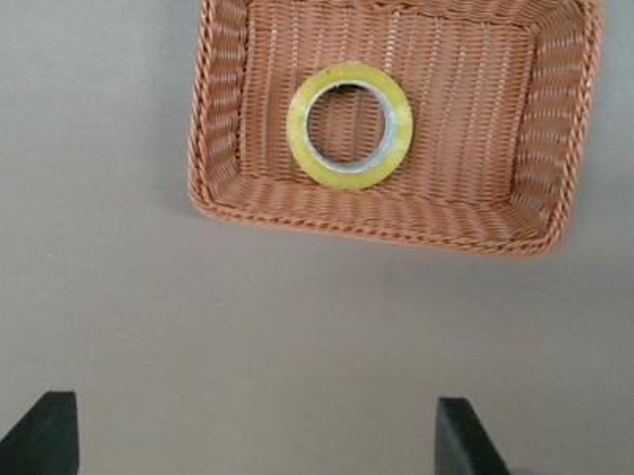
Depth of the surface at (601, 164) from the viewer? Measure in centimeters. 60.7
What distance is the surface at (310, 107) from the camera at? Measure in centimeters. 54.7
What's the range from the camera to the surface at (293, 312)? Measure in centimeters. 64.1
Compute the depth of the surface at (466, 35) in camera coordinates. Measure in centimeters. 57.4
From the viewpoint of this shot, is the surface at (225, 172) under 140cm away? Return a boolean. true
